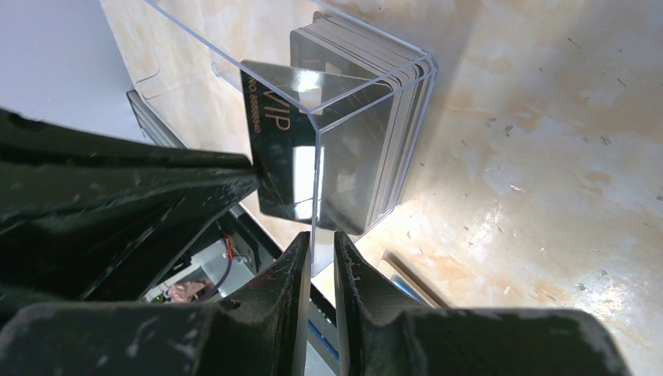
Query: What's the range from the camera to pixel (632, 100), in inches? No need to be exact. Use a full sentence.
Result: The range from the camera to pixel (632, 100) is 4 inches.
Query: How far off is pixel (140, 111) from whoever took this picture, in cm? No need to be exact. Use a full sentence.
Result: Measured from the camera, pixel (140, 111) is 60 centimetres away.
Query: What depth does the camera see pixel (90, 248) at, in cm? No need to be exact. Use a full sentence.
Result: Seen from the camera, pixel (90, 248) lies at a depth of 12 centimetres.
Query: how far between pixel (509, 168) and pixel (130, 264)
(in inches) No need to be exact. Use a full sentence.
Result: The estimated distance from pixel (130, 264) to pixel (509, 168) is 6 inches.
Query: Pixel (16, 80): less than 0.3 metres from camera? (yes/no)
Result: no
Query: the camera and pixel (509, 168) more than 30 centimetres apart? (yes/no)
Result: no
